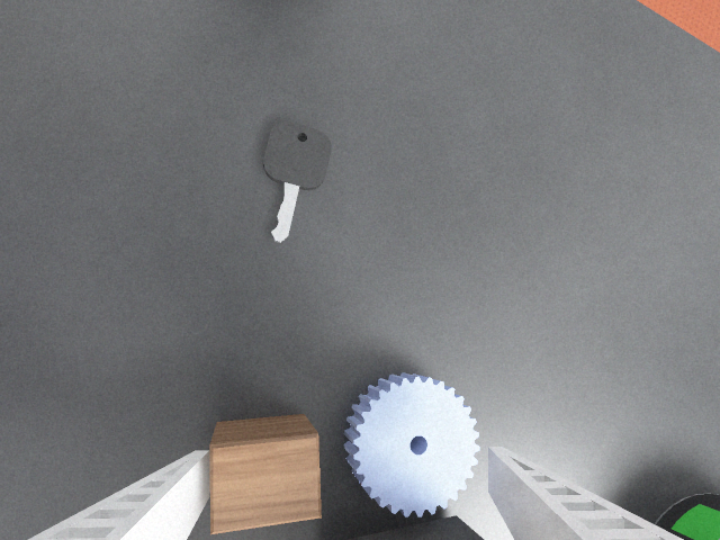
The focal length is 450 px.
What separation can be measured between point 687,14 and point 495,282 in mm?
1641

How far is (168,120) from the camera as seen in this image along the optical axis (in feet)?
0.592

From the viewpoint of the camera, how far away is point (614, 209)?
0.228 m

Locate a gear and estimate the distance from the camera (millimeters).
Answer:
(430,452), 171 millimeters

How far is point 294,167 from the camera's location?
18.7 cm

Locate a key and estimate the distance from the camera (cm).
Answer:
(295, 167), 18.7 cm

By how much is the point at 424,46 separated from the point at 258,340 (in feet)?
0.507

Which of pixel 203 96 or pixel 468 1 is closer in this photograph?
pixel 203 96

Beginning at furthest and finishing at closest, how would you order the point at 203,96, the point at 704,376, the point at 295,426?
1. the point at 704,376
2. the point at 203,96
3. the point at 295,426

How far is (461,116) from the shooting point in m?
0.214

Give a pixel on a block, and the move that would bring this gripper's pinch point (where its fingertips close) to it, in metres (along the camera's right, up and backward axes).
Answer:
(263,473), offset (-0.026, 0.004, 0.011)

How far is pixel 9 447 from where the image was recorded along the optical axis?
6.04 inches

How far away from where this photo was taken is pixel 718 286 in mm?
238

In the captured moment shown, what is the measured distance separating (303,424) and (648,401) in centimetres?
17.0

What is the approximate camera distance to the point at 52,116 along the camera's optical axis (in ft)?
0.559

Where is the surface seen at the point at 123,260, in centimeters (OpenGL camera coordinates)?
(-8.8, 0.4, -17.0)

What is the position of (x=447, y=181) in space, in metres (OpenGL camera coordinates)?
(0.040, 0.040, -0.207)

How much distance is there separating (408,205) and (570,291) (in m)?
0.089

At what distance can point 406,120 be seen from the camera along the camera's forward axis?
20.6 centimetres

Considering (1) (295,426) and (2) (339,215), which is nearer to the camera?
(1) (295,426)
